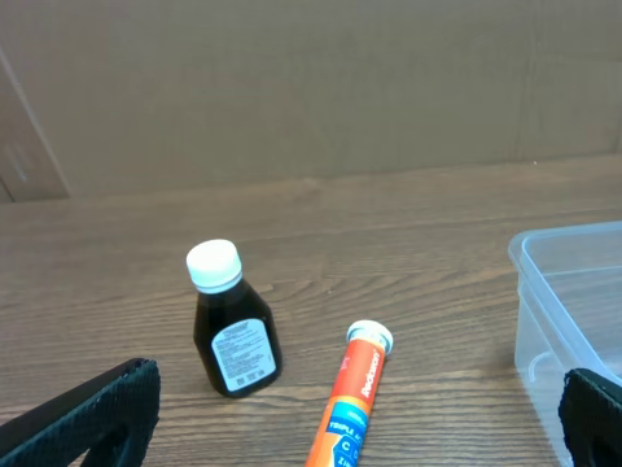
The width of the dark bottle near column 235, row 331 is 1.9 inches.
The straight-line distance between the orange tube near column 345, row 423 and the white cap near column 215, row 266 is 4.7 inches.
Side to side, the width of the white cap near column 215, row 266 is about 1.1 inches.
